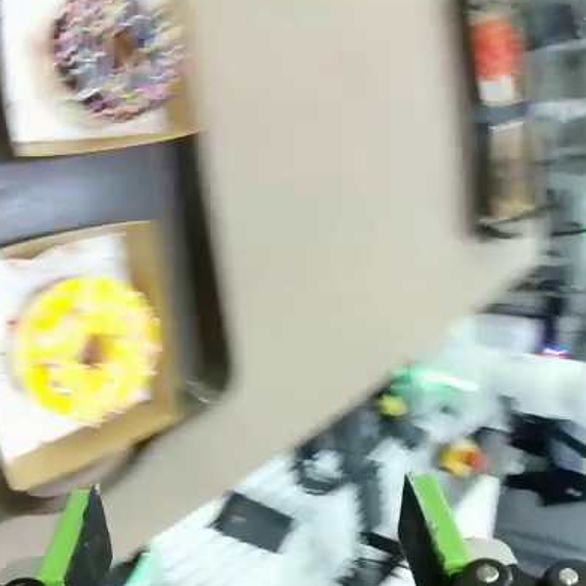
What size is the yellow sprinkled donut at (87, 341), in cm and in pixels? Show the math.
Real size ≈ 9.1 cm
Edges: (61, 414), (111, 280)
Size in pixels = √((111 − 61)² + (414 − 280)²) = 143 px
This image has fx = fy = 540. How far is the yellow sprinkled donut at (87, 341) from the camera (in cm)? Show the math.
Distance from the camera = focal length × real size / size in pixels = 540 × 9.1 / 143 = 34.4 cm
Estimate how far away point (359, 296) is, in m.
0.576
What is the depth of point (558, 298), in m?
2.128
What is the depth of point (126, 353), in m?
0.353
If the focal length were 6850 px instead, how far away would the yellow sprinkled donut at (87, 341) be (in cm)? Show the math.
Distance from the camera = focal length × real size / size in pixels = 6850 × 9.1 / 143 = 435.9 cm
